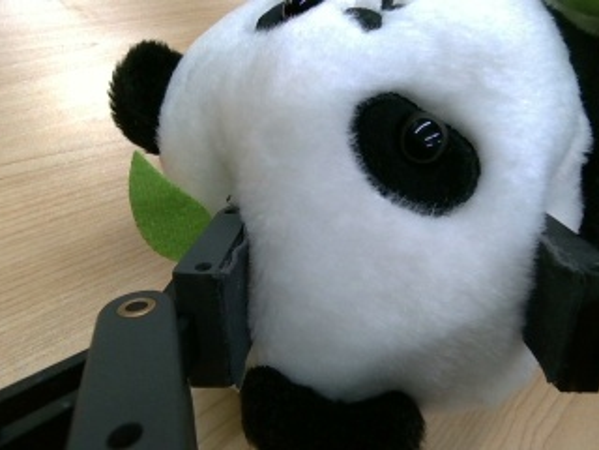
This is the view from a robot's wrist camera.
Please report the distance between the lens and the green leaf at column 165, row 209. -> It's roughly 0.114 m from the lens.
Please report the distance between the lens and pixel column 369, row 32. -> It's roughly 0.070 m from the lens.
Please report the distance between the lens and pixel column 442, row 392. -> It's roughly 0.073 m from the lens.
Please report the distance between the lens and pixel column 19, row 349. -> It's roughly 0.131 m from the lens.
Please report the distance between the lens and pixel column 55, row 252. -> It's roughly 0.152 m from the lens.
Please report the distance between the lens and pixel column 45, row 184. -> It's roughly 0.168 m from the lens.
